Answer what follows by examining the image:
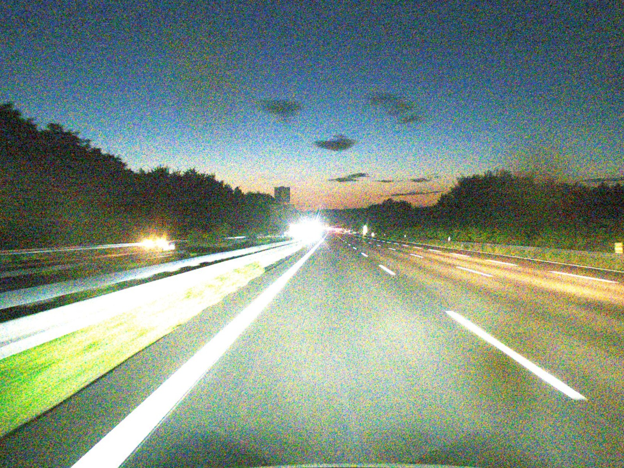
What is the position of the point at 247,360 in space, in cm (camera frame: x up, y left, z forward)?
(-145, 78, 765)

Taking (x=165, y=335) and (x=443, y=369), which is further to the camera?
(x=165, y=335)

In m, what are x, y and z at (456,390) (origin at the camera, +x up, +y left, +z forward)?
(-1.47, -1.43, 6.16)

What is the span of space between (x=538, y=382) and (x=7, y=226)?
54634mm

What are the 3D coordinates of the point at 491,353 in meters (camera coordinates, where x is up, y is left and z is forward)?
(-1.48, -2.34, 8.09)

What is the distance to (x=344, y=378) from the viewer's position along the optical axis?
263 inches

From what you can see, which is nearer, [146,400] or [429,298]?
[146,400]

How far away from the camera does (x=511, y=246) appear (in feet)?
172

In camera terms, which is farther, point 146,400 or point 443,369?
point 443,369

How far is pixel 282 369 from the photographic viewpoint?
23.3 ft

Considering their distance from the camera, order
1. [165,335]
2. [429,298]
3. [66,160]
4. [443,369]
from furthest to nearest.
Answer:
[66,160], [429,298], [165,335], [443,369]

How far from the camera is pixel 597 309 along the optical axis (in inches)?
516

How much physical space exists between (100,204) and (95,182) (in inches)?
132

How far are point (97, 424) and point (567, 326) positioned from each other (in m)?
8.17

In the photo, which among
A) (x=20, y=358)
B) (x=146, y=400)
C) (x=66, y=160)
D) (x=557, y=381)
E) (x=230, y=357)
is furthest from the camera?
(x=66, y=160)

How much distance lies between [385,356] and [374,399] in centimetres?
196

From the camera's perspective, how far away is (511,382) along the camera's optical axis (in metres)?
6.60

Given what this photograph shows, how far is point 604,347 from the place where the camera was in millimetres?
8663

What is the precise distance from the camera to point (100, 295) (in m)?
8.84

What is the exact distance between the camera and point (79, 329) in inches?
284

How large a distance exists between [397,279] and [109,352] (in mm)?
14539

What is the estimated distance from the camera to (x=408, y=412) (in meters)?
5.42

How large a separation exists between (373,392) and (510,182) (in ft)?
204
